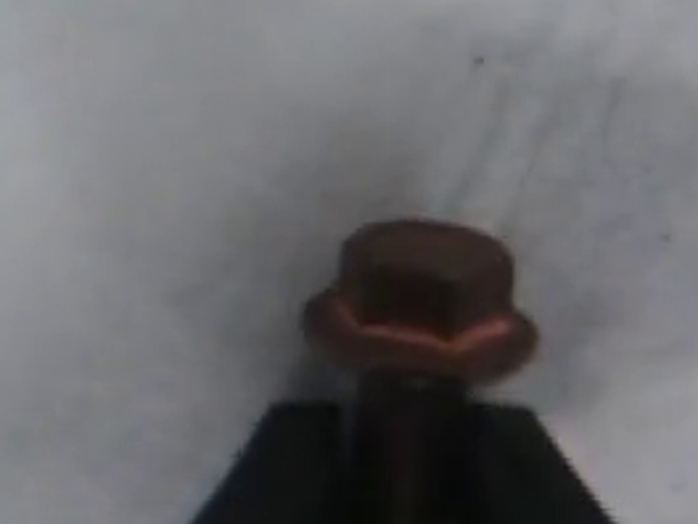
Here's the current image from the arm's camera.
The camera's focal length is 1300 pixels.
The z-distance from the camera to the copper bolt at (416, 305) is 11.0 cm.
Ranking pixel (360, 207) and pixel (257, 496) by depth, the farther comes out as pixel (360, 207).
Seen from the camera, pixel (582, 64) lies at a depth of 12.3 cm.
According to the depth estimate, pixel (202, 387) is 12.7 cm from the camera.
